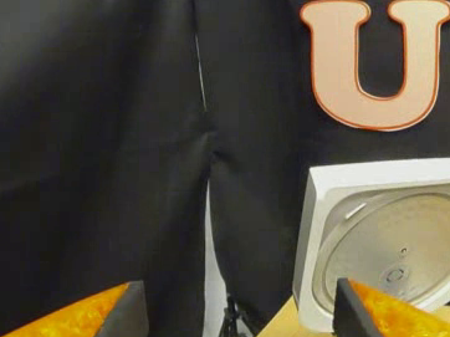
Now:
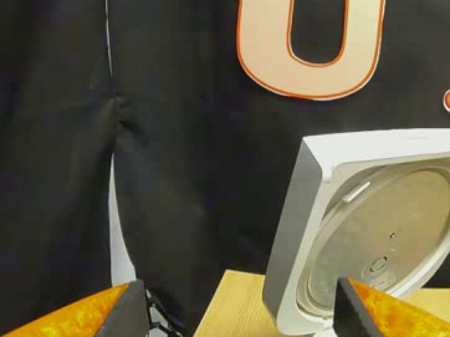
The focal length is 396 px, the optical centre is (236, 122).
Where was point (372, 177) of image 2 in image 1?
[367, 201]
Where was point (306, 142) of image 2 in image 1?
[312, 171]
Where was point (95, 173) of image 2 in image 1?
[192, 197]
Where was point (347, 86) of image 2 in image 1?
[411, 117]
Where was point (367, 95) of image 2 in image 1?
[430, 124]
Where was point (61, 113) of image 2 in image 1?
[160, 145]
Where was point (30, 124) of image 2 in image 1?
[132, 155]
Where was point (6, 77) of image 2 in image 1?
[110, 117]
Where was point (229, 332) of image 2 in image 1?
out of view
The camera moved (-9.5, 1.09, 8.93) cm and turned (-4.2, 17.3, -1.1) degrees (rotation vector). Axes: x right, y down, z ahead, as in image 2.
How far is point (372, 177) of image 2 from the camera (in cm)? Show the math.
In image 1: (367, 201)
Lens distortion: too large to triangulate
Depth by eye ~ 29.7 cm
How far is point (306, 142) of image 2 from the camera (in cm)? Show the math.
In image 1: (312, 171)
Lens distortion: too large to triangulate
Depth by eye ~ 28.8 cm
